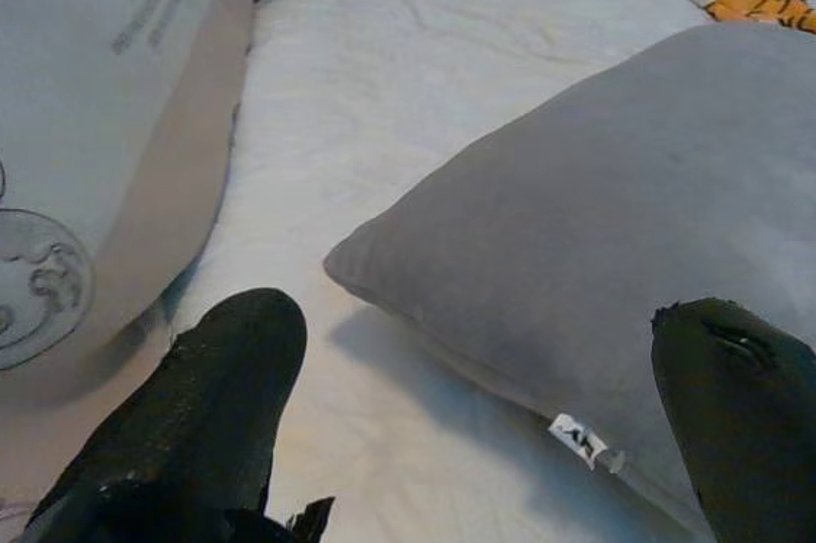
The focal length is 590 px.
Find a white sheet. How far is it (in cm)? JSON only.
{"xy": [469, 519], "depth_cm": 28.8}
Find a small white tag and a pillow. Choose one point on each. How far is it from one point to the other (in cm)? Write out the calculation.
Small white tag: at (565, 429), depth ≈ 24.1 cm
Pillow: at (715, 166), depth ≈ 27.7 cm
Difference in the image plane ≈ 13.9 cm
Depth difference = 27.7 − 24.1 = 3.6 cm
Total distance = √(difference in the image plane² + depth difference²) = √(13.9² + 3.6²) = 14.4 cm
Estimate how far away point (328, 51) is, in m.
0.726
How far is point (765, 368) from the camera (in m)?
0.074
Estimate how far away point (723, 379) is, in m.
0.080
